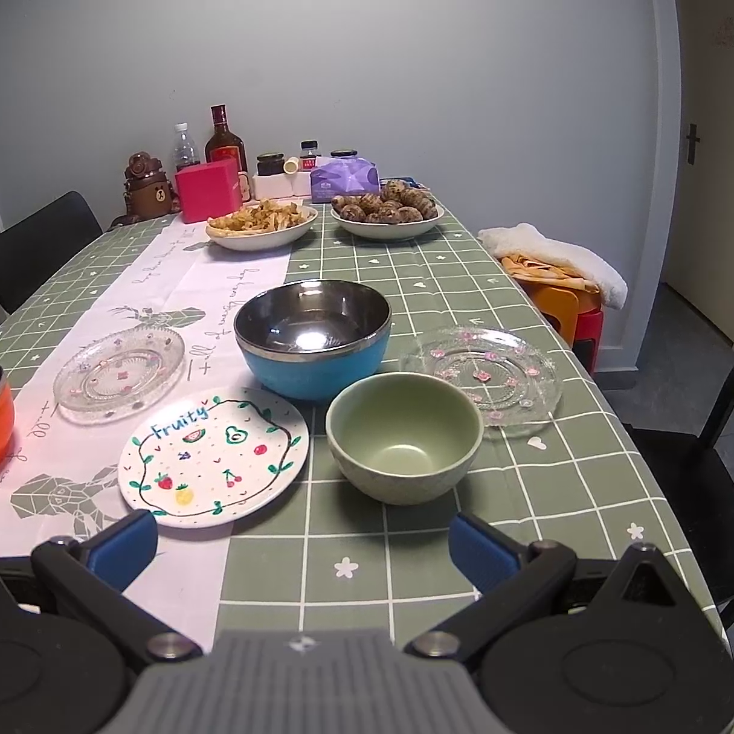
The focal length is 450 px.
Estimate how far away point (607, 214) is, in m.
1.08
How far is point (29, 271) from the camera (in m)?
0.78
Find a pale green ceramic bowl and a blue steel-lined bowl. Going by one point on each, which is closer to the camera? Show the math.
Pale green ceramic bowl: at (403, 434), depth ≈ 32.8 cm
Blue steel-lined bowl: at (289, 336), depth ≈ 39.9 cm
Comparison: 32.8 < 39.9
Closer to the camera: pale green ceramic bowl
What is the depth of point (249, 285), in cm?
60.1
